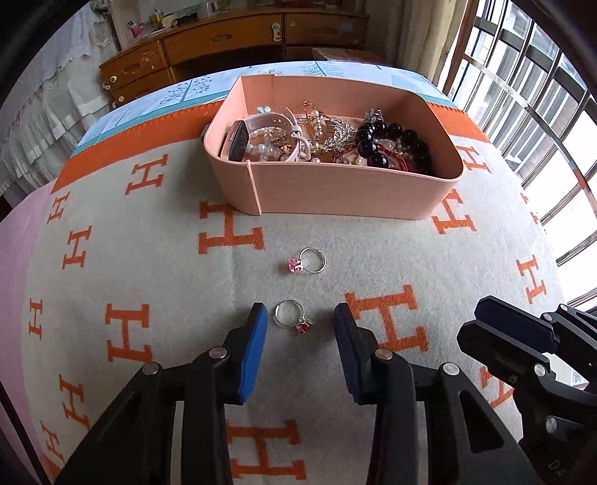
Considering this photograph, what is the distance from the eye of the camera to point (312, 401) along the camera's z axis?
10.6 cm

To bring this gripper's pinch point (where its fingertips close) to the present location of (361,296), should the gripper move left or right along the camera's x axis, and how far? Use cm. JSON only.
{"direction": "right", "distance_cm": 3.9}

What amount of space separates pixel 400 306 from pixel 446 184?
3.16 inches

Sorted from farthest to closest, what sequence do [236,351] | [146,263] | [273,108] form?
[273,108]
[146,263]
[236,351]

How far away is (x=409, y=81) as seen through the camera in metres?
0.27

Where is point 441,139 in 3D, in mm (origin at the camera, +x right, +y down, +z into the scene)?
(115, -90, 139)

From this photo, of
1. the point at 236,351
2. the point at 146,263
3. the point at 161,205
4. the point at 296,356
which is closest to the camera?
the point at 236,351

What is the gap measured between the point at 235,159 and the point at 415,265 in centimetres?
14.5

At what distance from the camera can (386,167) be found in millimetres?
141

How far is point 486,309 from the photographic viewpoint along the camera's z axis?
0.302 ft

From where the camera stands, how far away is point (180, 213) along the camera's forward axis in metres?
0.16

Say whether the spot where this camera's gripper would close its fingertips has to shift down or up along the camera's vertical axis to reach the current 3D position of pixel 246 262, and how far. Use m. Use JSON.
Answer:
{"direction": "up", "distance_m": 0.029}

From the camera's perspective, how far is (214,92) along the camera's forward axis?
243mm

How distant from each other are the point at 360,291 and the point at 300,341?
4.6cm

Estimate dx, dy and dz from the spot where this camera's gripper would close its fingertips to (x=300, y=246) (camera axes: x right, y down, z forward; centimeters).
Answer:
(0.2, -3.9, 1.4)

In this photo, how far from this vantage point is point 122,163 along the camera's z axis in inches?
7.42

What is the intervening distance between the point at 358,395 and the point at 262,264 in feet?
0.31

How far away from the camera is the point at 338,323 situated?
108 millimetres

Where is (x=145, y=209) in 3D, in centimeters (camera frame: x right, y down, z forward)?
(-12.7, -3.6, 15.9)

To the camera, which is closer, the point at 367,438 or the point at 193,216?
the point at 367,438

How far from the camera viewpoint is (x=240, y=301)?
0.13 m

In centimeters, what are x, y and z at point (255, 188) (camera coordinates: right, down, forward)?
(-2.4, -3.8, 13.0)

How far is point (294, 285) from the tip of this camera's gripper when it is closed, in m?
0.02

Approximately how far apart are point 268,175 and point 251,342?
3.34 inches

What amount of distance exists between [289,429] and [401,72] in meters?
0.51

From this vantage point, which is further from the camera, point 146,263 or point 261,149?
point 261,149
